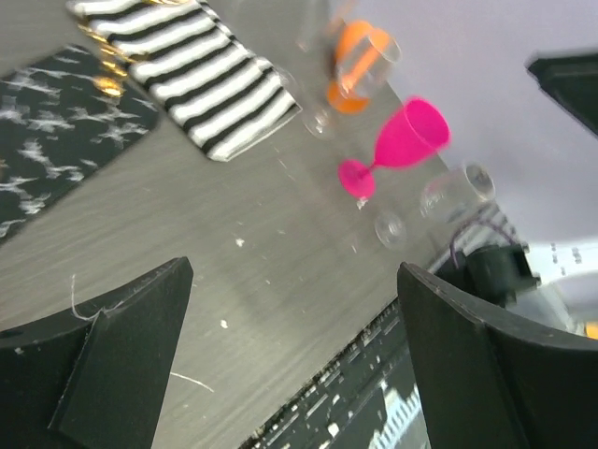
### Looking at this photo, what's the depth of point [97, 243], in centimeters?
Around 39.5 centimeters.

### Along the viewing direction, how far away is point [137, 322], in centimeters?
It's about 10.0 centimeters away.

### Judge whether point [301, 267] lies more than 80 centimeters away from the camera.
No.

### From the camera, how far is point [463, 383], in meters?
Estimated at 0.091 meters.

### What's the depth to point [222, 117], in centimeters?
Close to 53.0 centimeters.

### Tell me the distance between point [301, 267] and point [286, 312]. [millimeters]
69 millimeters or so.

